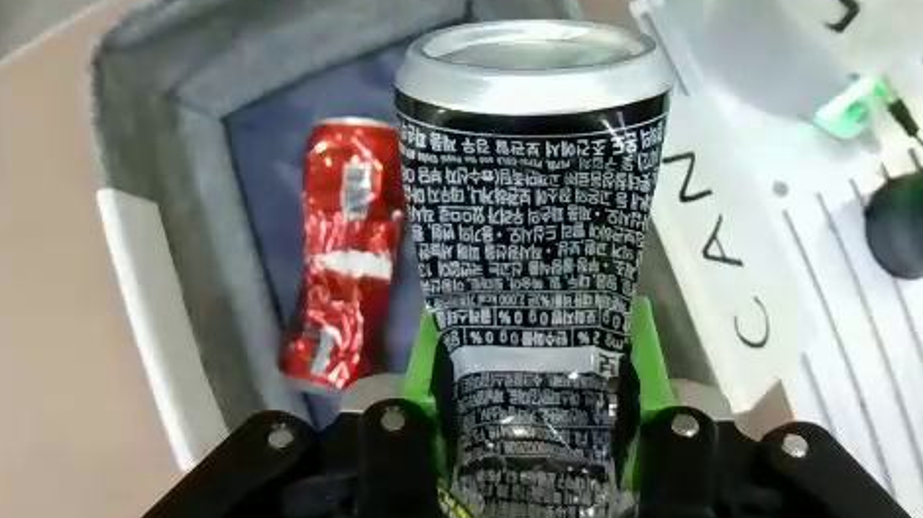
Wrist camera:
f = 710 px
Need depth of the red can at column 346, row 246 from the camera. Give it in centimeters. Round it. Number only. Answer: 33
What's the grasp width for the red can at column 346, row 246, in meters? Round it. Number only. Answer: 0.04
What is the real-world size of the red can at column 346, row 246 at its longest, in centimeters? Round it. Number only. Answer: 13
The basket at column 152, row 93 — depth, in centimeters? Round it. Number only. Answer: 36
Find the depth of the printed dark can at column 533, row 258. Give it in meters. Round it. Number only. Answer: 0.11
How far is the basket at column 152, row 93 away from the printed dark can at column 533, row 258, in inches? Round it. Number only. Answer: 12
